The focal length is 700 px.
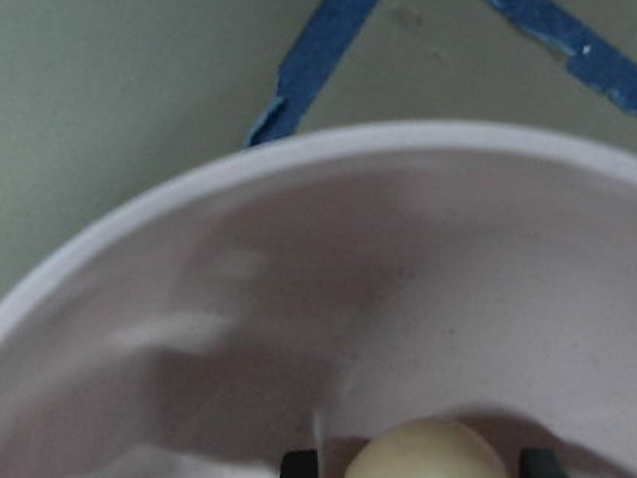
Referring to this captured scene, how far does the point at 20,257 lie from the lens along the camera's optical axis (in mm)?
157

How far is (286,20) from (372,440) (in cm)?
9.1

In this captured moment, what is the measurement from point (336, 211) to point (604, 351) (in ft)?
0.221

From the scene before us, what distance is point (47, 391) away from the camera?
0.154 m

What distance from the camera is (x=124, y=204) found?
154 millimetres

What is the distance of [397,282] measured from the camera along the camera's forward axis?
0.150 meters

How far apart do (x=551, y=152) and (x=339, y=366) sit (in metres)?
0.066

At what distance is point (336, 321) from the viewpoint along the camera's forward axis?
152 mm

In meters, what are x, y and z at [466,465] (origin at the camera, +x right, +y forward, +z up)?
(0.029, 0.136, -0.045)

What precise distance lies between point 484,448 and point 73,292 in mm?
92

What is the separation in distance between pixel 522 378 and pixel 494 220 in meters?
0.036

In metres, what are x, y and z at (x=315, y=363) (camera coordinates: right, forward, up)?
(-0.001, 0.153, -0.027)

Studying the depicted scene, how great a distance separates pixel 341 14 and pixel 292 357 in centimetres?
7.4

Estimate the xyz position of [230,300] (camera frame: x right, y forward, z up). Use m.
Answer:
(-0.019, 0.151, -0.013)

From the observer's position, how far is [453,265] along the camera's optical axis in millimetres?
149

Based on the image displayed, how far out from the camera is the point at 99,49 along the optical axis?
150mm

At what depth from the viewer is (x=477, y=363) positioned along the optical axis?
0.151 meters

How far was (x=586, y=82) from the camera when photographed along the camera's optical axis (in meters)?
0.150
